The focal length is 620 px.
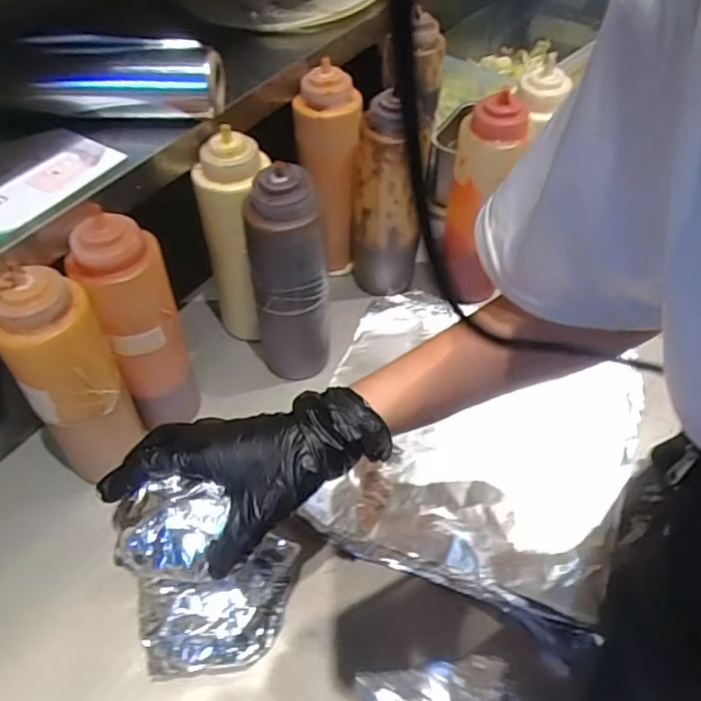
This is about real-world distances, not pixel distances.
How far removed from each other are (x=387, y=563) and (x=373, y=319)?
0.962ft

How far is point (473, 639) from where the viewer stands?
550 millimetres

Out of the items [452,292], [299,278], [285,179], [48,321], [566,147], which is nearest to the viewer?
[566,147]

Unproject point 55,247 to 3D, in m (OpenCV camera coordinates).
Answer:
(-0.243, -0.085, 0.504)

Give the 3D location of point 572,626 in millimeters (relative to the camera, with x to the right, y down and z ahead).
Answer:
(182, 227, 524)

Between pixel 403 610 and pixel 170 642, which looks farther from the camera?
pixel 403 610

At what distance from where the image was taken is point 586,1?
1.106m

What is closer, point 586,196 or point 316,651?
point 586,196

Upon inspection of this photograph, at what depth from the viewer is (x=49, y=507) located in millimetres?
603

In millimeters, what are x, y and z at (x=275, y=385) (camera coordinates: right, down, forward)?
(-84, 39, 701)

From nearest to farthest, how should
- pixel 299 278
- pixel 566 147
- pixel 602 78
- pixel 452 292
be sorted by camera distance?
1. pixel 602 78
2. pixel 566 147
3. pixel 299 278
4. pixel 452 292

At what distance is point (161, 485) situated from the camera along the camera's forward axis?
1.315 ft

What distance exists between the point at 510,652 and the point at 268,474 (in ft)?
1.006

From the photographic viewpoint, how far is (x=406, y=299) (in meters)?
0.776

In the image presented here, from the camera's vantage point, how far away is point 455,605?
1.838 ft

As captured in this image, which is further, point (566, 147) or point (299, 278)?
point (299, 278)

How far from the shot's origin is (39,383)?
0.492 m

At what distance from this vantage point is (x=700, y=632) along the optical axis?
1.419 feet

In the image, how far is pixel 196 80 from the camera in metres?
0.535

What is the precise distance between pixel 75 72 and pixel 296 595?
502mm

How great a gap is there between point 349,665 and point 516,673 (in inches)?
5.53

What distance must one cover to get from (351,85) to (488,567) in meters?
0.503

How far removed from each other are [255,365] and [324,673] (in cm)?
32.7
